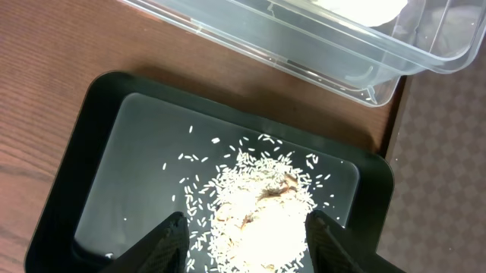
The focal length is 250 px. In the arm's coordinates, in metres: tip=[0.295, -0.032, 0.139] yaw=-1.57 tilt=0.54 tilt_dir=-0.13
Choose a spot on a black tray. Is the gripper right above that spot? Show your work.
Black tray: at (110, 202)
Where the gripper would land: (232, 183)
Gap right in the image ≈ -0.116 m
Gap up in the image ≈ -0.019 m
Image right, in the arm's axes = (cos(yaw), sin(yaw)) = (cos(-1.57), sin(-1.57)) = (0.001, -1.000)
Image up, in the arm's axes = (-sin(yaw), cos(yaw)) = (1.000, 0.001)
Move = gap right × image right + gap up × image up = -0.116 × (0.001, -1.000) + (-0.019) × (1.000, 0.001) = (-0.019, 0.116) m
Goal = tip + move = (0.295, -0.032) + (-0.019, 0.116) = (0.276, 0.084) m
Length of the move = √((-0.019)² + 0.116²) = 0.118 m
Lined up (within 0.02 m)? 0.118 ≥ 0.02, so no
